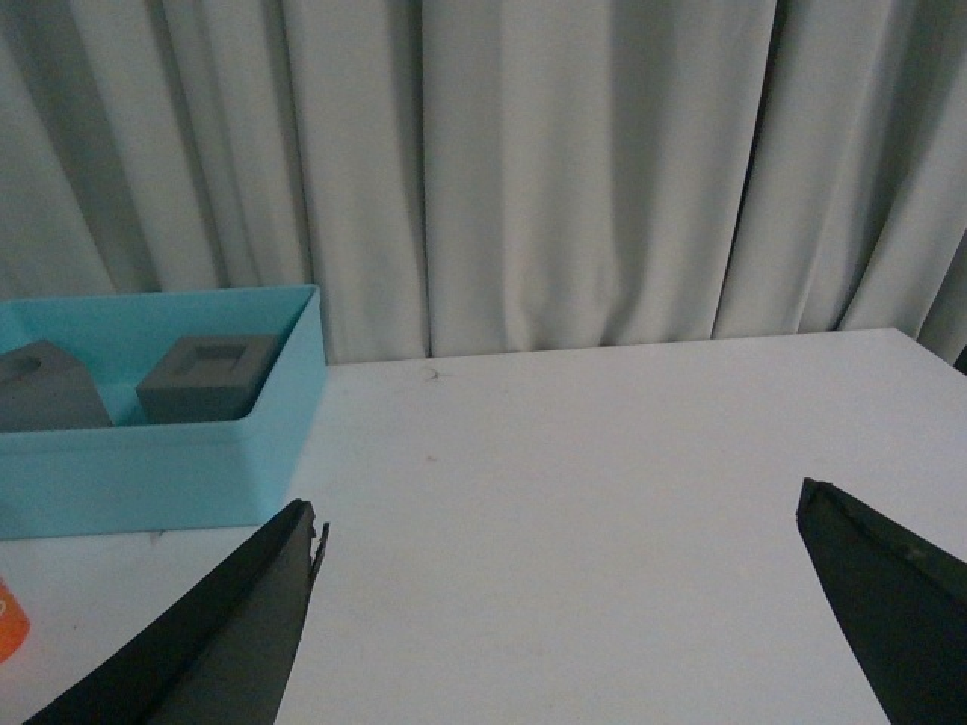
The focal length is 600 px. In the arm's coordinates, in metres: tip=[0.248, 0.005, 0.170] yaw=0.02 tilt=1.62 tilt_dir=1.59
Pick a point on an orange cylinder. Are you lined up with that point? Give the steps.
Orange cylinder: at (15, 618)
Where the gripper would land if it went straight down: below the picture
Gap right in the picture ~ -0.308 m
Gap up in the picture ~ 0.178 m
Picture right, in the arm's axes = (cos(yaw), sin(yaw)) = (cos(0.02), sin(0.02)) = (1.000, 0.020)
Picture up, in the arm's axes = (-sin(yaw), cos(yaw)) = (-0.020, 1.000)
Move = gap right * picture right + gap up * picture up = -0.308 * (1.000, 0.020) + 0.178 * (-0.020, 1.000) = (-0.312, 0.172) m
Goal = tip + move = (0.248, 0.005) + (-0.312, 0.172) = (-0.064, 0.177) m
Length of the move = sqrt((-0.312)**2 + 0.172**2) = 0.356 m
Lined up (within 0.02 m)? 0.356 >= 0.02, so no
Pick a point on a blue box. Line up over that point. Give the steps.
Blue box: at (183, 494)
Where the gripper would land if it went straight down: below the picture
Gap right in the picture ~ -0.238 m
Gap up in the picture ~ 0.268 m
Picture right, in the arm's axes = (cos(yaw), sin(yaw)) = (cos(0.02), sin(0.02)) = (1.000, 0.020)
Picture up, in the arm's axes = (-sin(yaw), cos(yaw)) = (-0.020, 1.000)
Move = gap right * picture right + gap up * picture up = -0.238 * (1.000, 0.020) + 0.268 * (-0.020, 1.000) = (-0.243, 0.263) m
Goal = tip + move = (0.248, 0.005) + (-0.243, 0.263) = (0.005, 0.268) m
Length of the move = sqrt((-0.243)**2 + 0.263**2) = 0.358 m
Lined up already (within 0.02 m)? 0.358 >= 0.02, so no
